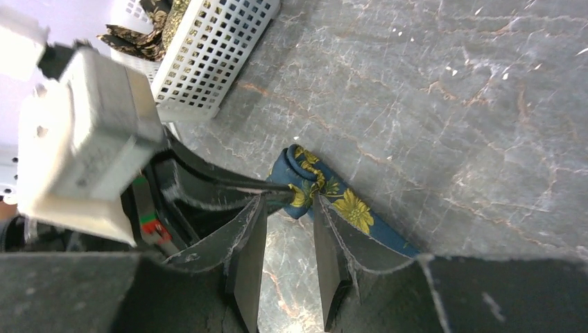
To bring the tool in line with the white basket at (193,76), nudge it left.
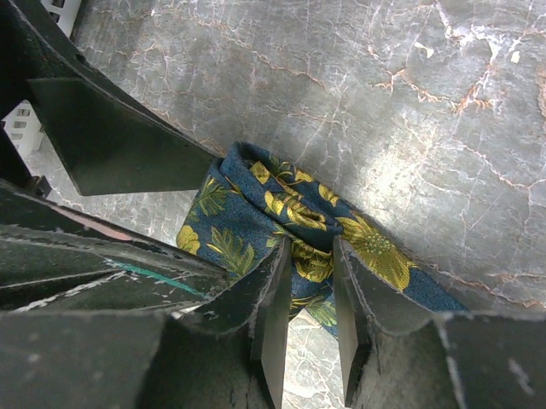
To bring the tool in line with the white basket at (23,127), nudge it left.
